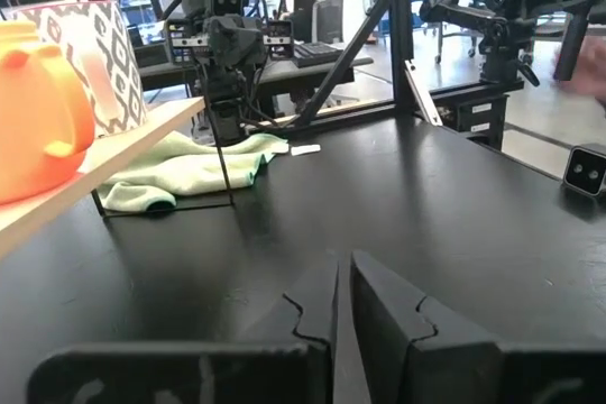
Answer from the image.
In the eye-in-hand camera, the up/down gap between the gripper's aim and the handle seen at (58, 149) is 0.6 in up.
The left/right displacement of the orange mug seen at (21, 127) relative to the tool tip is 6.5 in left.
Centering the tool tip on the handle seen at (58, 149) calls for a sideways translation of 6.0 in left.
Only counting the approach direction, the handle seen at (58, 149) is forward of the fingertip plane by 4.1 in.
